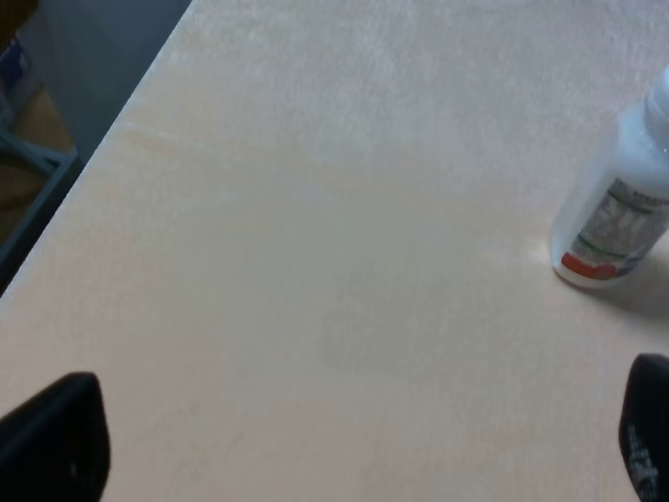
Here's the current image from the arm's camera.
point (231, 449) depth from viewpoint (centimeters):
34.6
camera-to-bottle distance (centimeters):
36.4
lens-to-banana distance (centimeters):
Not in this picture.
